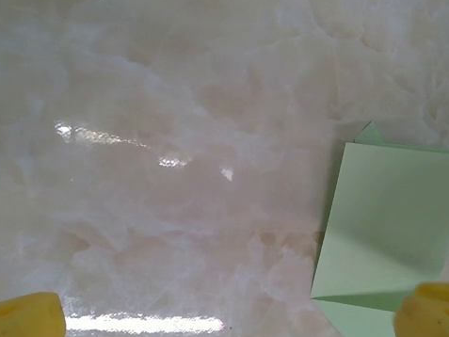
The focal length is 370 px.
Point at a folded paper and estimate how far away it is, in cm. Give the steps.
Pixel: (394, 222)
Edges: (323, 237), (439, 275)
Size in pixels = √((439 - 323)² + (275 - 237)²) = 122 px
Actual size ≈ 6.8 cm
Distance = focal length · actual size / size in pixels = 370 · 6.8 / 122 = 20.6 cm
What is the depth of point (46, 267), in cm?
14.6
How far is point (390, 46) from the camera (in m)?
0.211
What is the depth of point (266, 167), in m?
0.187
